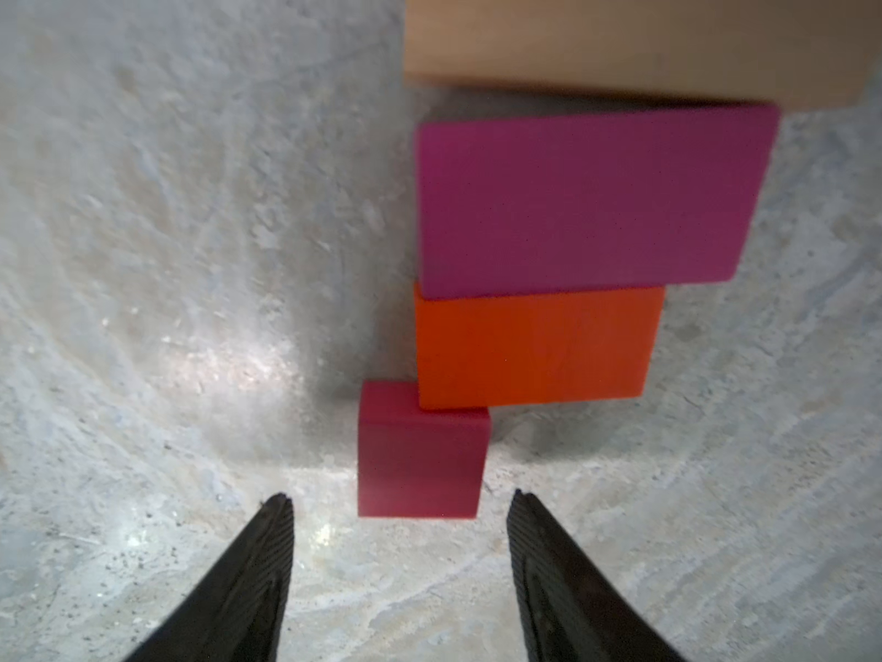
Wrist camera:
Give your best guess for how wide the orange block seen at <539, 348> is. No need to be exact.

Around 2 centimetres, I'd say.

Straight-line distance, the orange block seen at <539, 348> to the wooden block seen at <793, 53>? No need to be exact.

Best guess: 6 centimetres.

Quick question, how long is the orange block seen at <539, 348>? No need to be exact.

around 5 centimetres

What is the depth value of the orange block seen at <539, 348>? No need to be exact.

It's 8 centimetres away.

